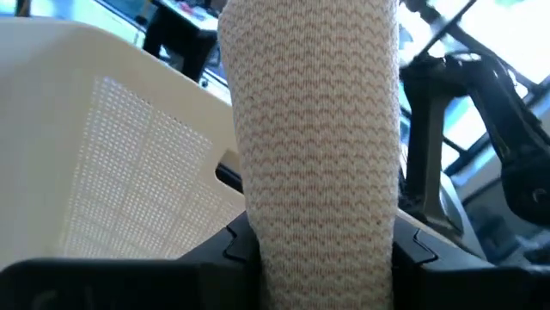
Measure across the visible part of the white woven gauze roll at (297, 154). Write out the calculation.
Real size ≈ 4.1 cm
Endpoints: (240, 155), (399, 153)
Size in the image = √((399 - 240)² + (155 - 153)²) = 159 px
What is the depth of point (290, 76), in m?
0.064
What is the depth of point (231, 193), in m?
0.206
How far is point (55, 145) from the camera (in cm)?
19.4
